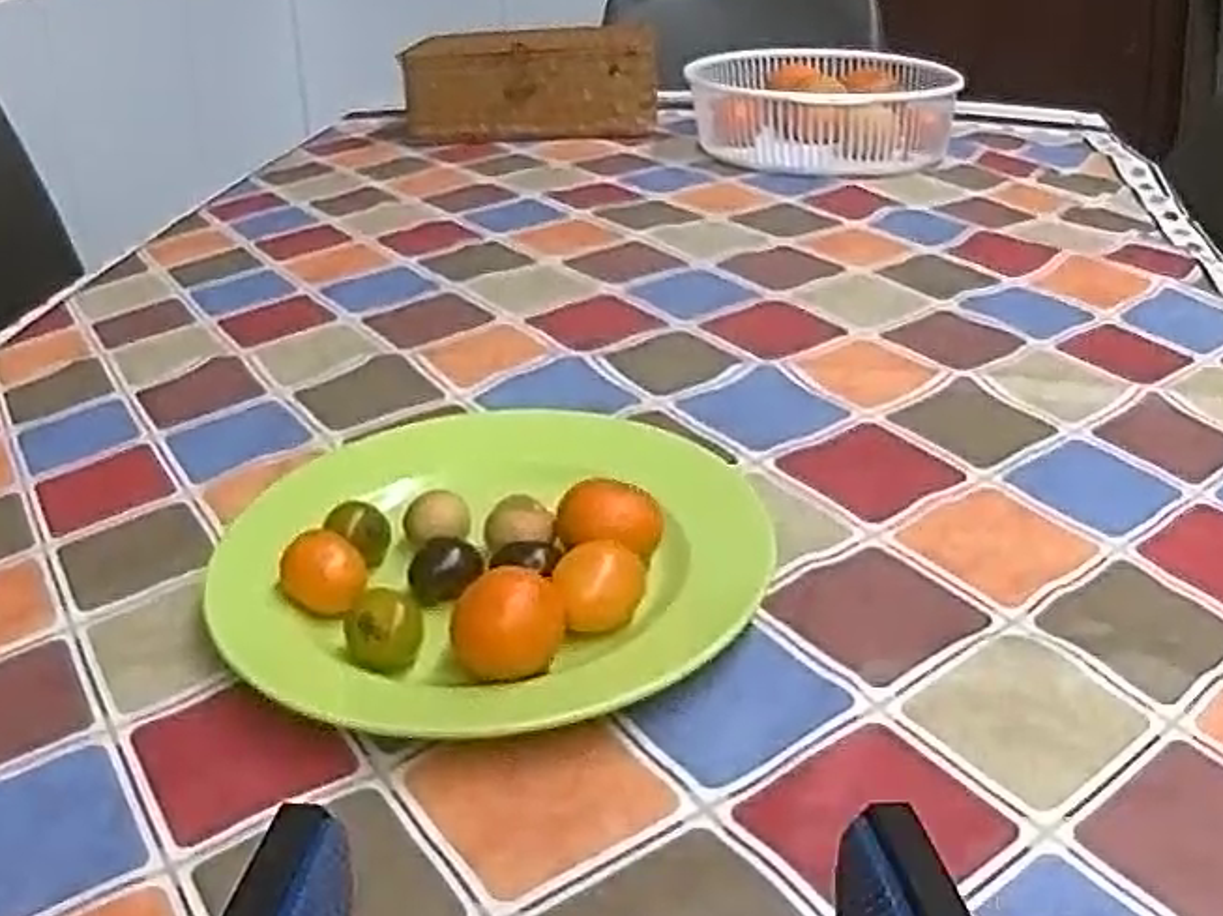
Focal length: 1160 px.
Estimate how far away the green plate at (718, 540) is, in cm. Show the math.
Real span ≈ 21.8 cm
Opposite edges: (205, 588), (774, 562)
Span in pixels = √((774 − 205)² + (588 − 562)²) = 570 px
Depth = focal length × real span ÷ span in pixels = 1160 × 21.8 ÷ 570 = 44.4 cm
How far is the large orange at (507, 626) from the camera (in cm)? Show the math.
Real span ≈ 3.8 cm
Opposite edges: (507, 566), (507, 680)
Span in pixels = 680 − 566 = 114 px
Depth = focal length × real span ÷ span in pixels = 1160 × 3.8 ÷ 114 = 38.7 cm
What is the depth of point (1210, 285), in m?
0.71
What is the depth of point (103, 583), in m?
0.47
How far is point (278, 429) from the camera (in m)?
0.59
